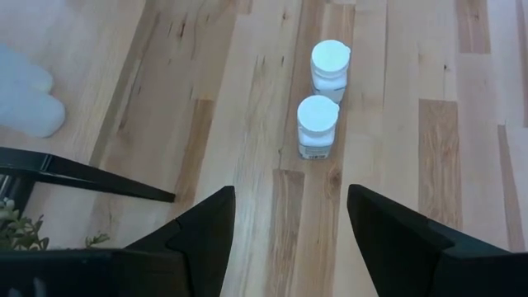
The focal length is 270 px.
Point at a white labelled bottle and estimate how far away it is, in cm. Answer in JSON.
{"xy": [31, 110], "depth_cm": 18.1}
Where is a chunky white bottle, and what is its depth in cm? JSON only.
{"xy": [331, 52], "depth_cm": 27.6}
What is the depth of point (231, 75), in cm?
37.4
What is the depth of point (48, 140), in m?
0.201
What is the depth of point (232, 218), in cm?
9.8
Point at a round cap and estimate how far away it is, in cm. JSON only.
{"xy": [318, 110], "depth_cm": 25.4}
